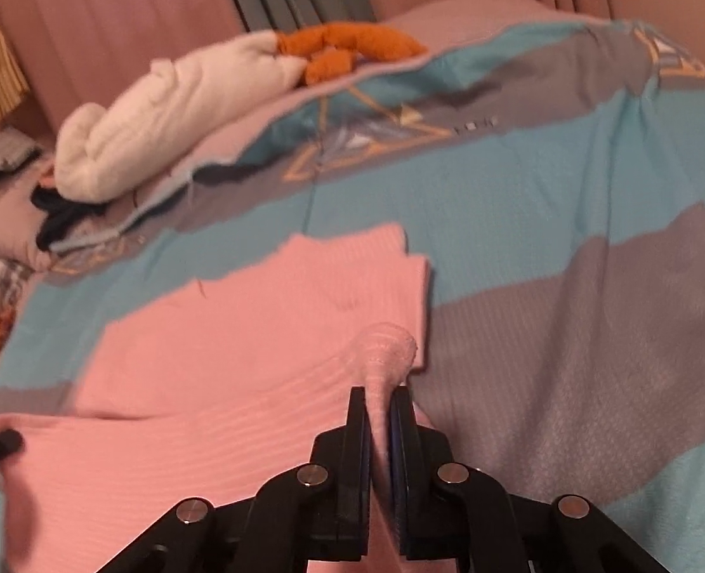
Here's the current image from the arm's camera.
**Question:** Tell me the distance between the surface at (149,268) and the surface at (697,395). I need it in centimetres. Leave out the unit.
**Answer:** 58.3

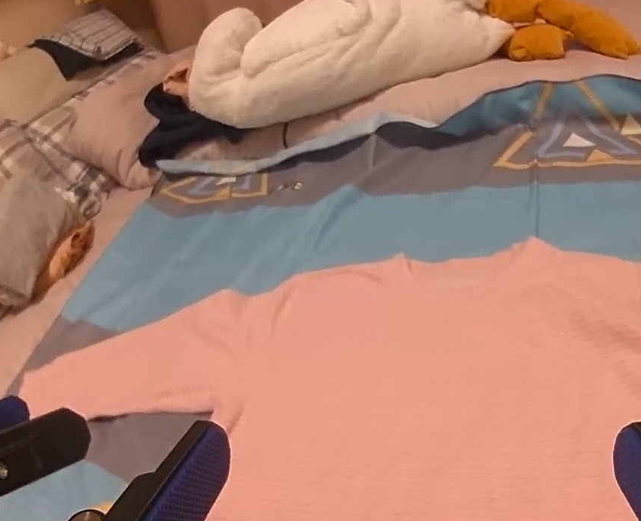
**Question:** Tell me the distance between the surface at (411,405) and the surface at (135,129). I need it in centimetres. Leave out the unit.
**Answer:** 92.4

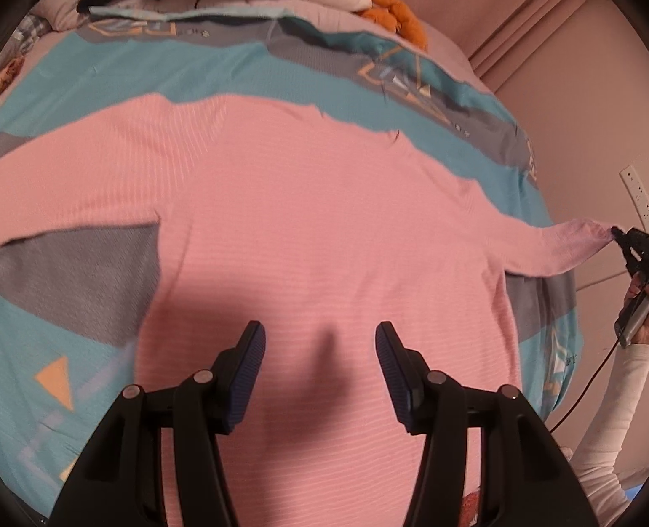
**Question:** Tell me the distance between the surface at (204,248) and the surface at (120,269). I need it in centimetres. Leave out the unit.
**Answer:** 6.4

